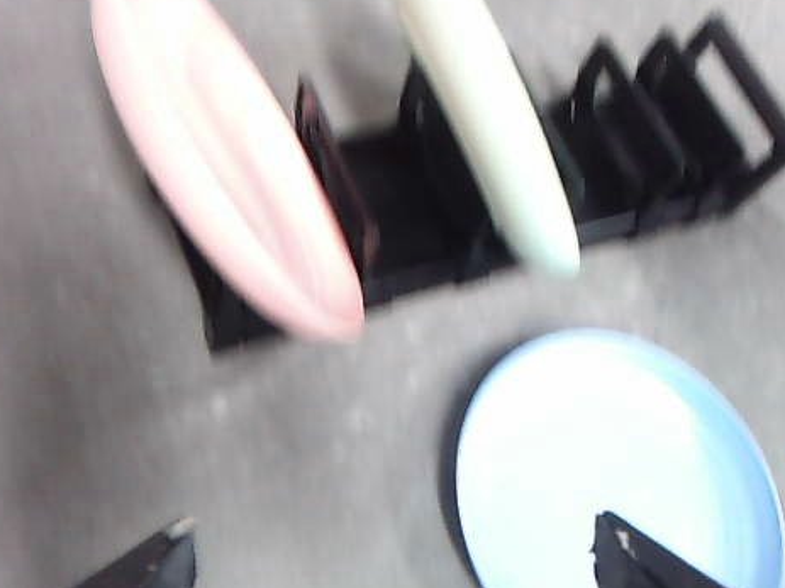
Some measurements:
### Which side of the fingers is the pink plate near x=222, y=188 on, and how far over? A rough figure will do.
67 mm left

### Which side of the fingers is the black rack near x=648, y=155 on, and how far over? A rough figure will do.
165 mm right

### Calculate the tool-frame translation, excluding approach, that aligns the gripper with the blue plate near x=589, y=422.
116 mm right and 131 mm down

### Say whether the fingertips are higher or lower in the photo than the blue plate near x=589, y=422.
lower

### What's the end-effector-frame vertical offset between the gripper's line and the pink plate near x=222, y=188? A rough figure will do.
28 mm up

